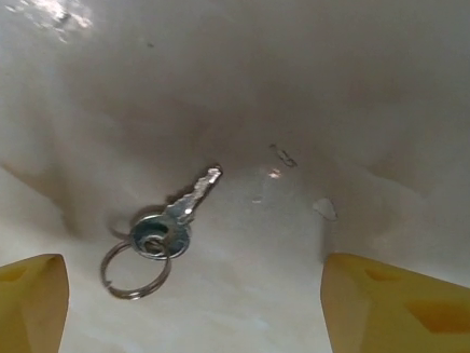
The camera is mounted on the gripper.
end-effector offset to the small silver key near x=183, y=203: left by 0.2 cm / up by 1.3 cm / forward by 0.8 cm
